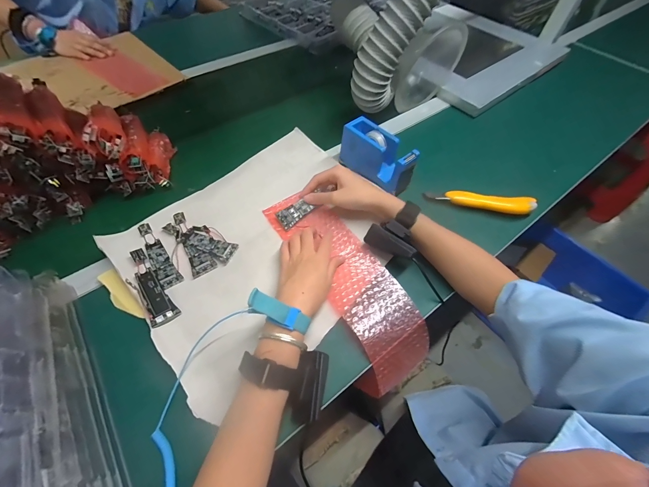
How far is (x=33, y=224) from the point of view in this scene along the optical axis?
42.4cm

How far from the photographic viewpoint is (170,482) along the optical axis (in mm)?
275

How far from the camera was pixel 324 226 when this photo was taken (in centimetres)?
44.9

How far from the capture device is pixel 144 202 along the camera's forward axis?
50.1 cm

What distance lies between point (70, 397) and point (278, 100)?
757 mm

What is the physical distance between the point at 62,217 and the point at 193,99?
0.403 meters

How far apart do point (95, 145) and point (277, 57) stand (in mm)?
512

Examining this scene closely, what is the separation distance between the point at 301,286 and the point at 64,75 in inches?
32.77

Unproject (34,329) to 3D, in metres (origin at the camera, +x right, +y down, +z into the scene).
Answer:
(-0.294, 0.088, 0.286)

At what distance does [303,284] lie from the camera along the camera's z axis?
0.338 meters

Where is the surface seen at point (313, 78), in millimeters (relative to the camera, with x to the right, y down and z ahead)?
(-29, -451, 771)

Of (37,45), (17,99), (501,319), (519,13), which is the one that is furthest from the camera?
(519,13)

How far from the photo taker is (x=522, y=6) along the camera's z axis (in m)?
0.855

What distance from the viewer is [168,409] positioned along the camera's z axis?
0.307 meters

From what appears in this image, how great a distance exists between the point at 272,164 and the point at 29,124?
0.316 m

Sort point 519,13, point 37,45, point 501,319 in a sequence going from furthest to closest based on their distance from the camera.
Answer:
point 519,13
point 37,45
point 501,319

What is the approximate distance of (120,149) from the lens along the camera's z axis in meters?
0.433

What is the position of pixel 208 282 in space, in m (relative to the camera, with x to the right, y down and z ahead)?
(-0.162, 0.054, 0.395)

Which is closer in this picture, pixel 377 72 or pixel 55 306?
pixel 55 306

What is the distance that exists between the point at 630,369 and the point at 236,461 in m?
0.325

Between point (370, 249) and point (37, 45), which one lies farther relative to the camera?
point (37, 45)

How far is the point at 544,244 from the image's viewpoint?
114.2 centimetres
